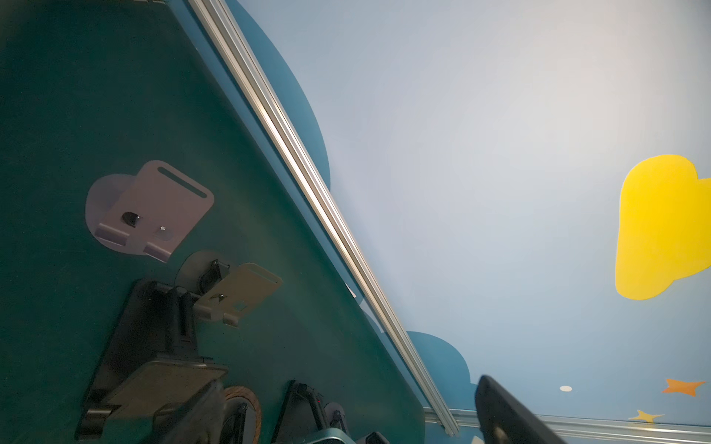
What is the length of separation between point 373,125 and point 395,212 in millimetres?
147

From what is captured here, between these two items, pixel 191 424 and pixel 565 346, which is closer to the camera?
pixel 191 424

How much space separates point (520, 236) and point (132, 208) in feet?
1.692

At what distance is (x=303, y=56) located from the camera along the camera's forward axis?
355 millimetres

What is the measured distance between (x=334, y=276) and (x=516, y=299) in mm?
374

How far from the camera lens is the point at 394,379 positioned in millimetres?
698

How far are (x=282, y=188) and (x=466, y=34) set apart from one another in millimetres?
347

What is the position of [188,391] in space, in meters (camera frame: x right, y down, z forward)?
(-0.144, 0.120, 0.220)

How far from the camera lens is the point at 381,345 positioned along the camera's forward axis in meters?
0.678

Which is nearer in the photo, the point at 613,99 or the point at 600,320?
the point at 613,99

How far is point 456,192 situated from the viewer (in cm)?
40.4

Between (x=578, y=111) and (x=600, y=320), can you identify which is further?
(x=600, y=320)

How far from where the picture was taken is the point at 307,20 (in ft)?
1.082

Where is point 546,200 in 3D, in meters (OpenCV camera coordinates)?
(0.295, -0.064, 0.373)

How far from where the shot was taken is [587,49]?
0.274 meters

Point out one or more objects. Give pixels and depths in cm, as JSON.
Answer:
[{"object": "lilac stand", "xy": [154, 204], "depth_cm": 21.9}]

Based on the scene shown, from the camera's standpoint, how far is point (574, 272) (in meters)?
0.428

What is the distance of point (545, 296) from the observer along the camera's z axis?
0.471 meters
